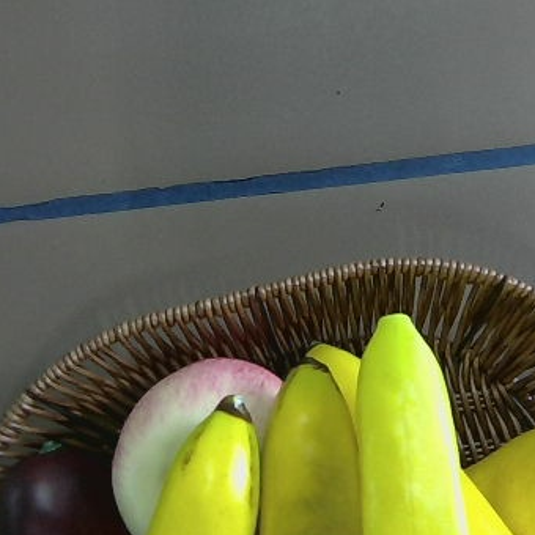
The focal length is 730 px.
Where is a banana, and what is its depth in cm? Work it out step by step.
Pixel: (203, 526)
Endpoints: (166, 482), (259, 499)
Size in the image = sqrt((259 - 166)^2 + (499 - 482)^2) = 95 px
Physical size: about 3.2 cm
Depth = focal length * physical size / size in the image = 730 * 3.2 / 95 = 24.6 cm
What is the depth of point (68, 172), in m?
0.377
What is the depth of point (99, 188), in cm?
37.5
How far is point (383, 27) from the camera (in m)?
0.377
